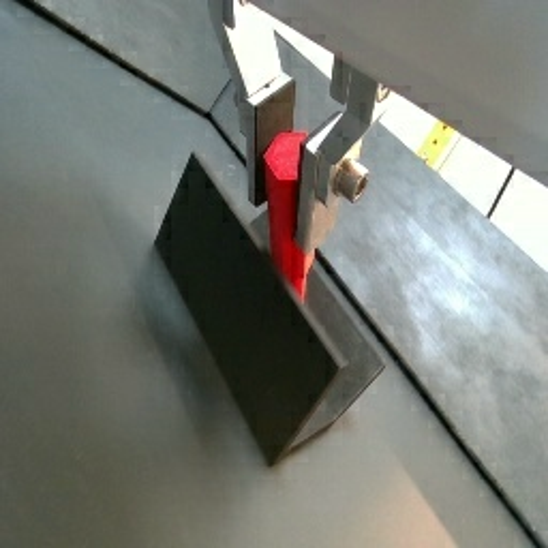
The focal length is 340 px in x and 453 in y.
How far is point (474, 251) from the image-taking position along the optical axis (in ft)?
1.27

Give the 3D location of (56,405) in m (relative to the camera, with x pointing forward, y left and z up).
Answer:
(0.105, 0.067, -0.031)

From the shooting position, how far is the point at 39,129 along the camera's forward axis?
0.20 meters

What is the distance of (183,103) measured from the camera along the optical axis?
1.577 ft

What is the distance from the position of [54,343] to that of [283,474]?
0.330 feet

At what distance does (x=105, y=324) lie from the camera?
139 mm

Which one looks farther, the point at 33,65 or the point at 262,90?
the point at 33,65

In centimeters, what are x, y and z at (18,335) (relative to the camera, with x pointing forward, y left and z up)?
(11.2, 8.4, -1.5)

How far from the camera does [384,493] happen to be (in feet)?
0.61

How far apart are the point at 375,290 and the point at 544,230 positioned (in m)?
0.85

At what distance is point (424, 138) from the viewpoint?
20.10 inches

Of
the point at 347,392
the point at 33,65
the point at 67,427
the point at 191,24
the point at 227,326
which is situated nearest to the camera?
the point at 67,427

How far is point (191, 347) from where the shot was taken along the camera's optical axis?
163mm

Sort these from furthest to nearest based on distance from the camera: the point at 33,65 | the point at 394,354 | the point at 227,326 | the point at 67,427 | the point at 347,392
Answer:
the point at 394,354 > the point at 33,65 > the point at 347,392 > the point at 227,326 > the point at 67,427

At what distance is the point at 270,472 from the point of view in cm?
14.4

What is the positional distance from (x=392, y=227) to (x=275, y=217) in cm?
30.4

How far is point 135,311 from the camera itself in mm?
155

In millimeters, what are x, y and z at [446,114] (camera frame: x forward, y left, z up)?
(65, -35, 24)

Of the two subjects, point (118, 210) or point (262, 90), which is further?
point (118, 210)

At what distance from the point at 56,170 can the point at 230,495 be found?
0.16m

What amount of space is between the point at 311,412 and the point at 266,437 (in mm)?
25

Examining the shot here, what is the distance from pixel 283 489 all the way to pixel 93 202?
15.2cm

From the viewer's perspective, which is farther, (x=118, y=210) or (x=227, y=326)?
(x=118, y=210)
